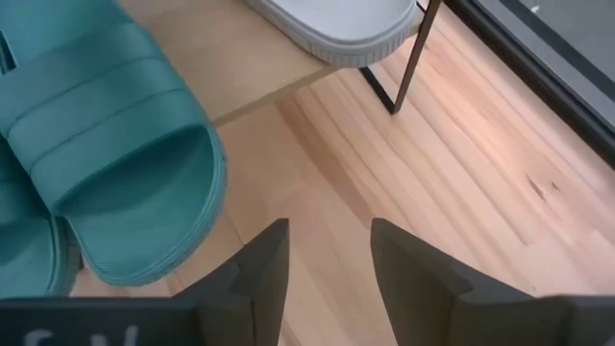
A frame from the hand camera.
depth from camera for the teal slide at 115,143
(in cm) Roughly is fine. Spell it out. seventeen centimetres
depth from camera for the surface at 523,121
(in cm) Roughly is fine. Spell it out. thirty-six centimetres
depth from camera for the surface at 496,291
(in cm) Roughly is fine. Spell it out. six centimetres
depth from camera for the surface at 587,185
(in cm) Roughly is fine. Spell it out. thirty-three centimetres
